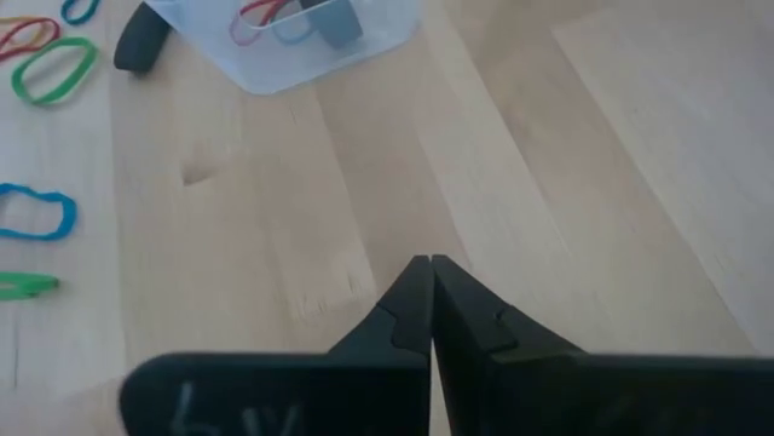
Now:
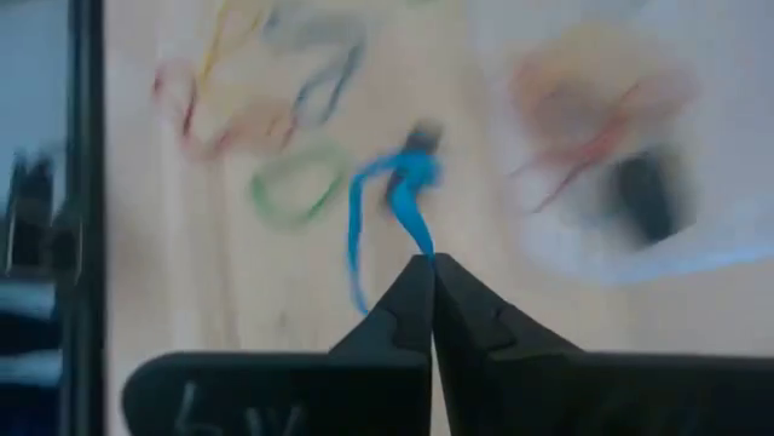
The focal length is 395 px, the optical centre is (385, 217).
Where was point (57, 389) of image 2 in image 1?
out of view
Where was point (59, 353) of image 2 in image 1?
out of view
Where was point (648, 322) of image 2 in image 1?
[356, 111]
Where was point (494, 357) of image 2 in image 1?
on the gripper
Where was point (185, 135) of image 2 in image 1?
out of view
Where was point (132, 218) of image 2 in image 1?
out of view
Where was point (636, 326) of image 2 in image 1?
[345, 117]
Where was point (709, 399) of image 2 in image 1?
on the gripper
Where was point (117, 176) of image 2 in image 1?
out of view
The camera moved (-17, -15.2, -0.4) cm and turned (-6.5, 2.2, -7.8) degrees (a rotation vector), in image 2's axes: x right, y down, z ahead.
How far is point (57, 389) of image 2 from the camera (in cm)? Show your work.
In image 1: out of view, so can't triangulate
Depth ≈ 25.0 cm
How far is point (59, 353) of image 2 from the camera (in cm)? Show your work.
In image 1: out of view, so can't triangulate
Depth ≈ 25.6 cm
